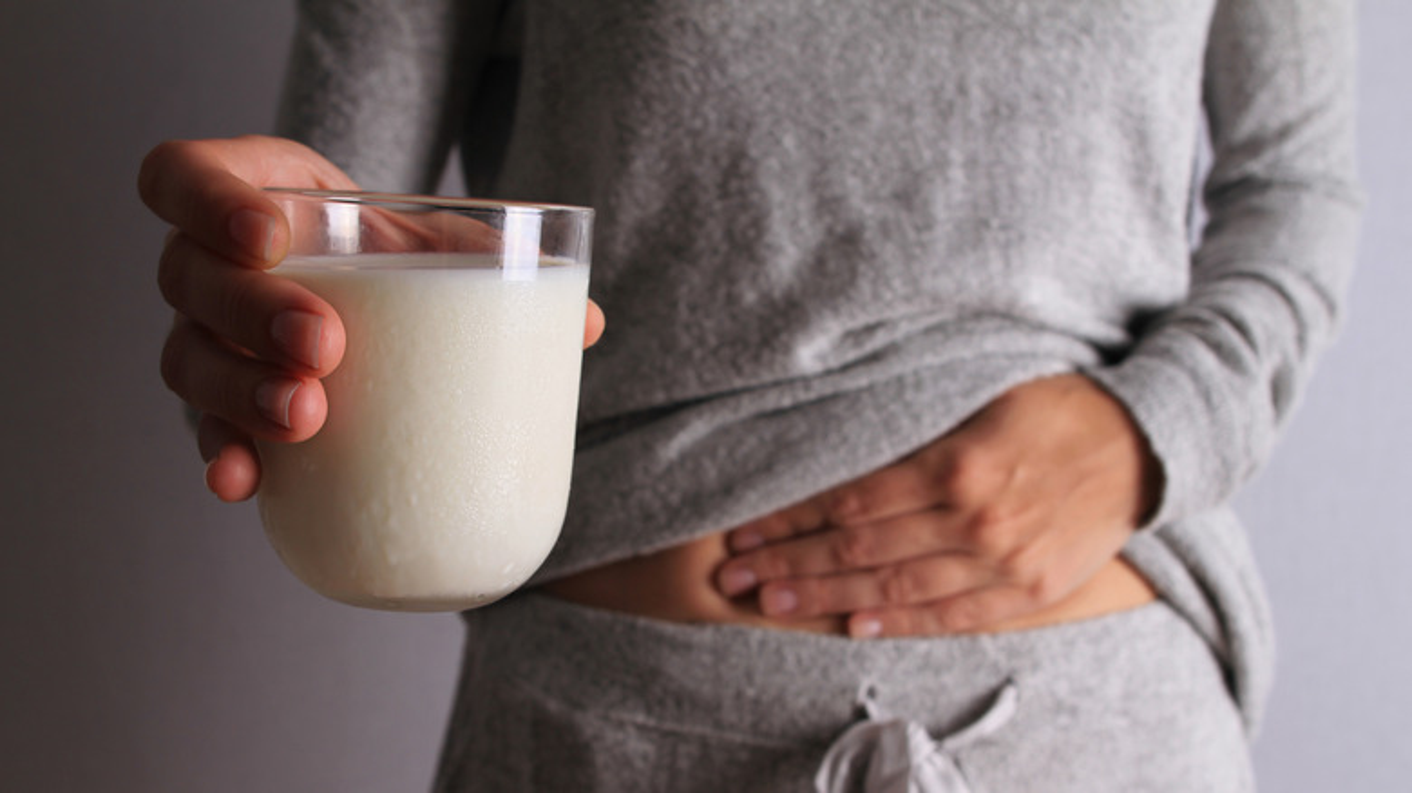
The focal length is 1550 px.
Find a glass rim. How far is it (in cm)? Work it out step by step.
Pixel: (424, 201)
Edge pixels: (265, 191), (591, 212)
Span in pixels = √((591 - 265)² + (212 - 191)²) = 327 px
Actual span ≈ 7.7 cm
Depth = focal length × actual span / span in pixels = 1550 × 7.7 / 327 = 36.5 cm
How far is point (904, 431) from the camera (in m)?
0.55
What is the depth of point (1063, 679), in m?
0.56
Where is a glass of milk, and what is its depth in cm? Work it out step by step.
Pixel: (431, 397)
Edge pixels: (399, 607), (464, 201)
Span in pixels = √((464 - 399)² + (607 - 201)²) = 411 px
Actual span ≈ 10.0 cm
Depth = focal length × actual span / span in pixels = 1550 × 10.0 / 411 = 37.7 cm
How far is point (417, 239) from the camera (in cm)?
37.4
